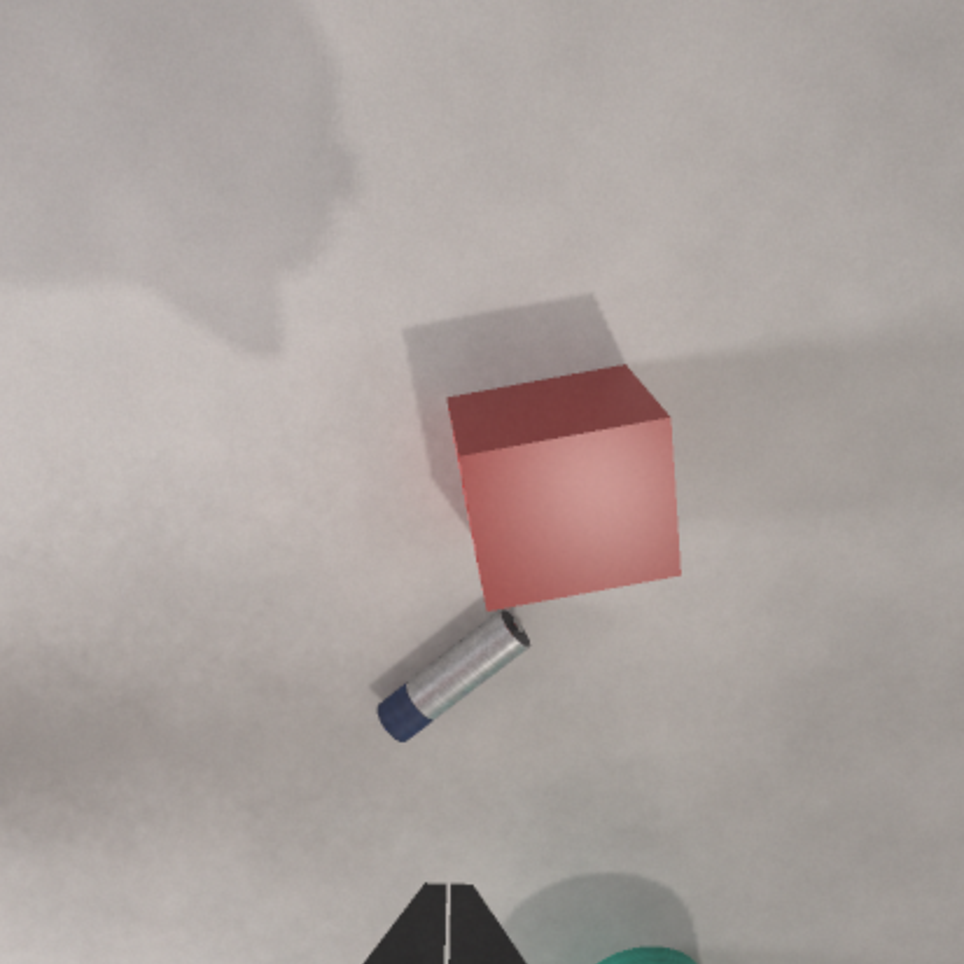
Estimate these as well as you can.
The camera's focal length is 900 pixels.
Query: What do the fingertips have to move, sideways, up/down and forward/back, to reach the block?
A. 0.027 meters to the left; 0.052 meters down; 0.078 meters forward
B. 0.027 meters to the left; 0.052 meters up; 0.078 meters forward
C. 0.027 meters to the right; 0.052 meters up; 0.078 meters forward
D. 0.027 meters to the right; 0.052 meters down; 0.078 meters forward
Result: C.
Query: Distance of the battery from the gripper fingertips?
A. 0.069 meters
B. 0.120 meters
Result: B.
Query: After going 0.04 meters forward, am I still short of the spot at pixel (292, 87)?
A. Yes
B. No
Result: A.
Query: the move, not forward, that aims the claw at the spot at pixel (292, 87)?
A. 0.037 meters to the left; 0.142 meters down
B. 0.037 meters to the left; 0.142 meters up
C. 0.037 meters to the right; 0.142 meters down
D. 0.037 meters to the right; 0.142 meters up
Result: B.
